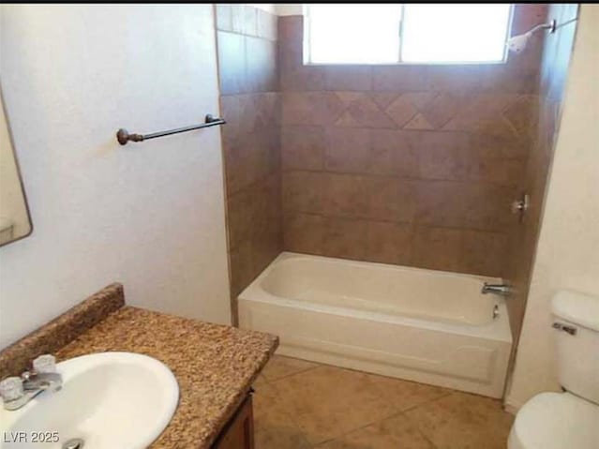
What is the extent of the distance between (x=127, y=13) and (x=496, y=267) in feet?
7.71

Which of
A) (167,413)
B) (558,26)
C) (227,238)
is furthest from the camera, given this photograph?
(227,238)

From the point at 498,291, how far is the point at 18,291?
2.24 metres

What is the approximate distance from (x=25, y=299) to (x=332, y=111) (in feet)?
6.53

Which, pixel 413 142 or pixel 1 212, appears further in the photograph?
pixel 413 142

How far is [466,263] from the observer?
2815 mm

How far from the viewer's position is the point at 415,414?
7.12ft

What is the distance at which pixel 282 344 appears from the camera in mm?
2588

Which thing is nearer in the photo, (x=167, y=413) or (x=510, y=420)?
(x=167, y=413)

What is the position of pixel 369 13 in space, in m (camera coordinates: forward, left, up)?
(2.63, -0.40, 1.20)

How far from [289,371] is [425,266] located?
1.09m

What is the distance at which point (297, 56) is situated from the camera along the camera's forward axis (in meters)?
2.71

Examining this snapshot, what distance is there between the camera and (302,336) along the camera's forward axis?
2.52m

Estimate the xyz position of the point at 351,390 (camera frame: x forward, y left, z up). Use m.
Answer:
(2.33, -0.26, -0.84)

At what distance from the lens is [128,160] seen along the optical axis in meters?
1.54

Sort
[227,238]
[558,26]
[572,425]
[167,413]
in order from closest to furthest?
[167,413] < [572,425] < [558,26] < [227,238]

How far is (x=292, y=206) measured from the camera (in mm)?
3041

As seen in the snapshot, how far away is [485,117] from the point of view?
2491 mm

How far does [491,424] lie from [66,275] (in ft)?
6.25

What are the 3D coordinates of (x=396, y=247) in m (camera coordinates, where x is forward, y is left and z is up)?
(2.93, -0.61, -0.15)

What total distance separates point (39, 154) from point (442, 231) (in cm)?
223

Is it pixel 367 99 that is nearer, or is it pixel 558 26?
pixel 558 26

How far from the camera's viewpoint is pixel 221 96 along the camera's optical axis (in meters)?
2.11
